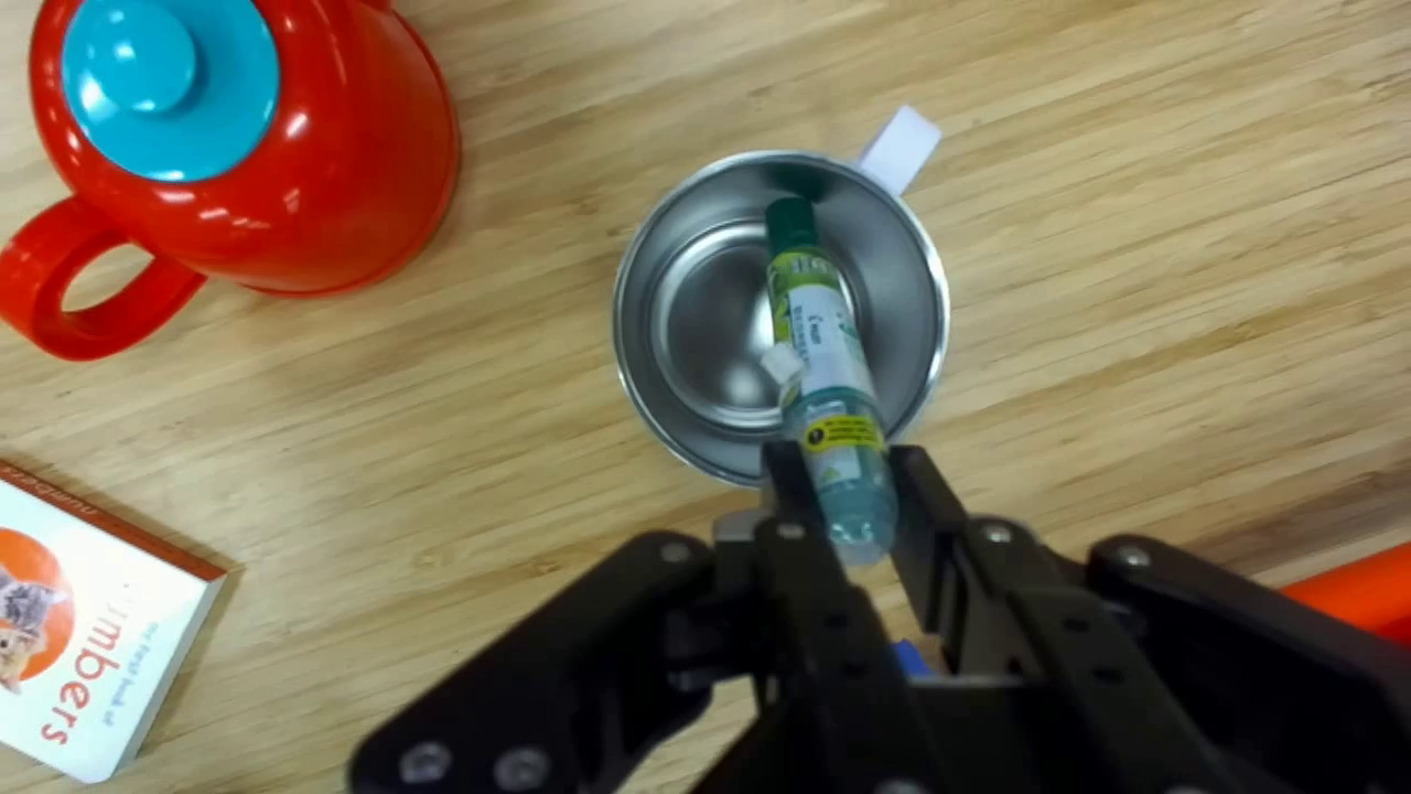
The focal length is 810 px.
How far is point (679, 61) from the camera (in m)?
0.296
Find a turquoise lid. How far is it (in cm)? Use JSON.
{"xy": [169, 58], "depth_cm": 20.1}
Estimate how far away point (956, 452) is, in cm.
30.6
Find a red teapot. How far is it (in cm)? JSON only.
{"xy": [247, 117], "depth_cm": 21.1}
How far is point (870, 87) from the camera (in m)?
0.297
